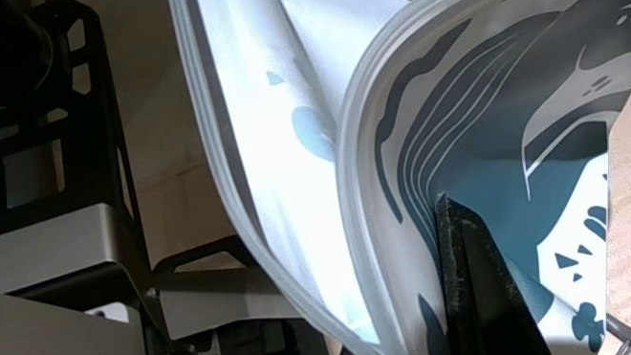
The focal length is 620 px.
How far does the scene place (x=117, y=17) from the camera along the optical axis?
1.516 meters

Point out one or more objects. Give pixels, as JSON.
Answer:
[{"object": "bag", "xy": [498, 111]}]

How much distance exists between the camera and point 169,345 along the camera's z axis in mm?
530

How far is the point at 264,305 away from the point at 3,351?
0.533m

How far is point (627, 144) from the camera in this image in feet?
0.899

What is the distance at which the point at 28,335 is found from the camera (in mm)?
370

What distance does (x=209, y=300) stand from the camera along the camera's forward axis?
0.893 metres

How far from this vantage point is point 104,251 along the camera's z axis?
0.507 metres

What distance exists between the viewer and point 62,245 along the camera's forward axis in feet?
1.704

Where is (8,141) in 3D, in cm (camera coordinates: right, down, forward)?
(-27.5, -3.1, 59.4)

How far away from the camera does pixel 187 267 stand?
3.134 ft

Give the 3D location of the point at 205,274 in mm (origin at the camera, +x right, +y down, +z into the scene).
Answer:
(-159, 142, 921)

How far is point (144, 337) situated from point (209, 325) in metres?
0.393
